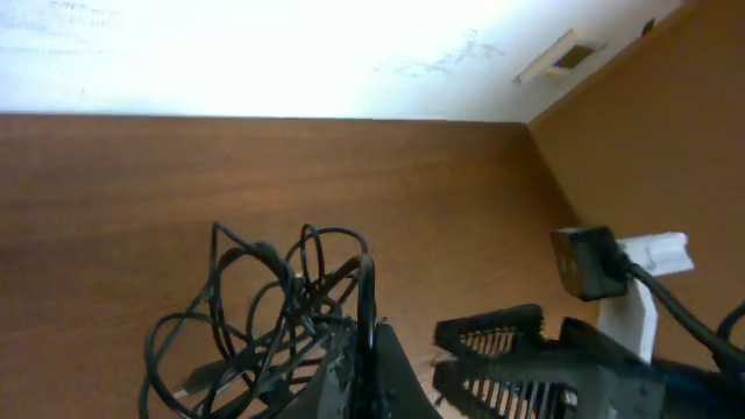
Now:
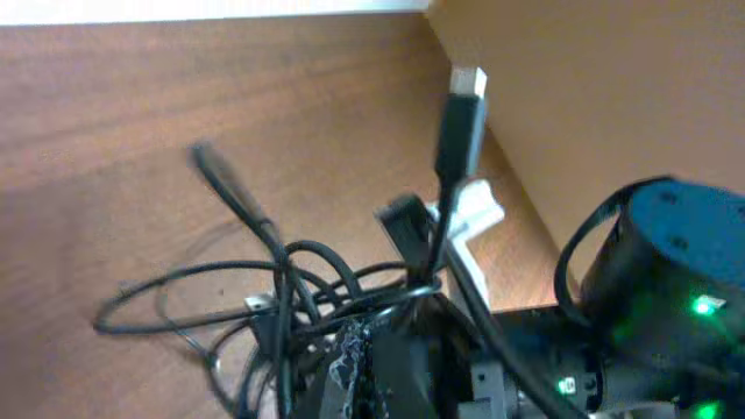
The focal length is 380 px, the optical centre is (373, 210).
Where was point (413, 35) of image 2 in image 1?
[513, 143]
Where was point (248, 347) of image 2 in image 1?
hidden
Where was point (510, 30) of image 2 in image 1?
[610, 142]
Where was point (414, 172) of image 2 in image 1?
[502, 260]
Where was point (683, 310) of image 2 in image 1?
moved
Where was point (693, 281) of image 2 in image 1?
moved
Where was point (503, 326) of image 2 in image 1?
moved
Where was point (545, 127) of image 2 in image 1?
hidden
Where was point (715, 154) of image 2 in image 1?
out of view
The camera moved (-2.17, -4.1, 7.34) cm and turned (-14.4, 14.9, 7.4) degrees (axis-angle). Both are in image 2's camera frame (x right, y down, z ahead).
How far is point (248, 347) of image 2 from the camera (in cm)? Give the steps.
In image 1: hidden, so can't triangulate
Depth ~ 37.1 cm
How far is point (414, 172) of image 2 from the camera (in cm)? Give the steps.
In image 1: (502, 260)
Lens distortion: small
Corrected for the turn = (502, 260) rotated by (14.4, -14.9, -7.4) degrees = (398, 154)
Disparity in y = 154 - 172 = -18 px
Pixels from centre = 154 - 210 = -56 px
Depth = (focal length * move down - pixels from centre * move ahead) / disparity = (380 * (-4.1) - (-56) * 7.34) / (-18) = (-1558 - (-411.04)) / (-18) = -1146.96 / (-18) = 63.7 cm
